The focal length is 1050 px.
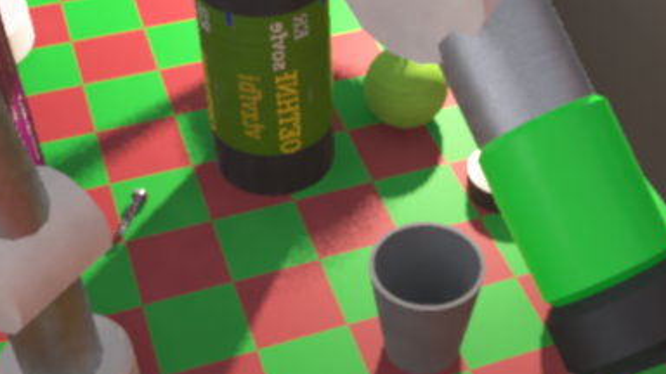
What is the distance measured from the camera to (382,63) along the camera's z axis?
0.783 meters

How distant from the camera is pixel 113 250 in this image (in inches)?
28.72

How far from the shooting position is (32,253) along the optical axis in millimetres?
526

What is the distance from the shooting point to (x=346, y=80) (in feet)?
2.810

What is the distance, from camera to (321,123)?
73.9 centimetres

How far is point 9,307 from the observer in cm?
52.5
